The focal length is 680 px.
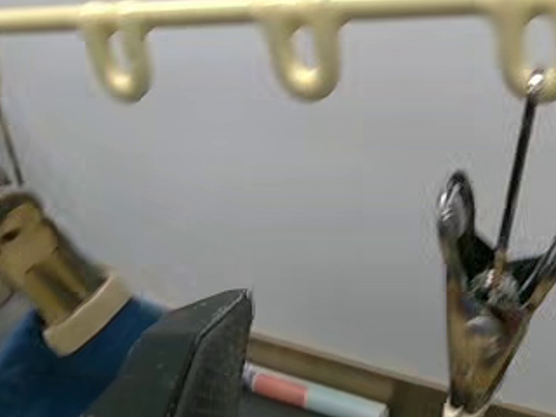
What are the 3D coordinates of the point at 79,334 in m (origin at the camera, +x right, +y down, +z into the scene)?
(-0.051, 0.033, 0.182)

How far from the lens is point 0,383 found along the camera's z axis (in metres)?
0.182

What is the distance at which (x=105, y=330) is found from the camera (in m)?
0.187

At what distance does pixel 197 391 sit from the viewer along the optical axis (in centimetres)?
7.8

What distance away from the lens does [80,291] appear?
0.185 metres

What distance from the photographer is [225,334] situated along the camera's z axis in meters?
0.091

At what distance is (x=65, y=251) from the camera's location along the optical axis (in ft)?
0.609

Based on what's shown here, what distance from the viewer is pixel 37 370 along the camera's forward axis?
0.603ft

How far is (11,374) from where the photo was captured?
0.182 m

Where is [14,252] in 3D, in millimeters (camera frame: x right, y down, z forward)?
(-66, 11, 179)
